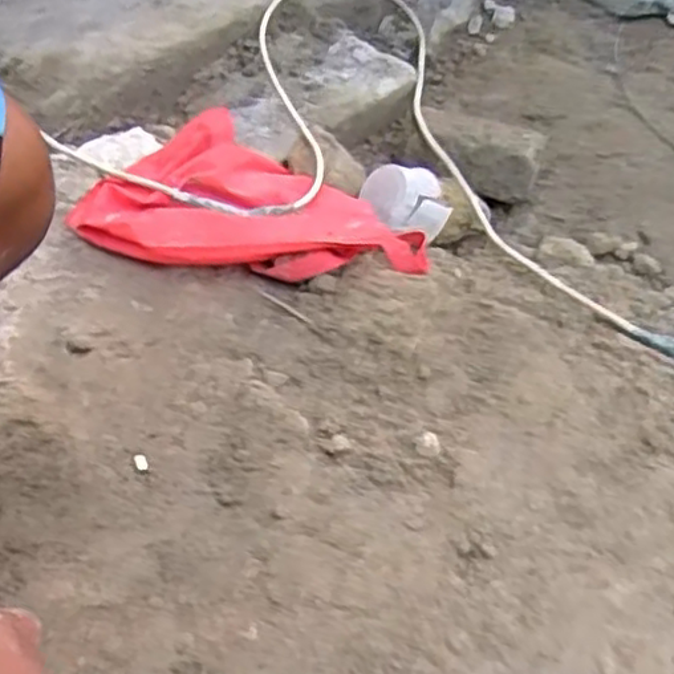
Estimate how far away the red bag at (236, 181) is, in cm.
101.8
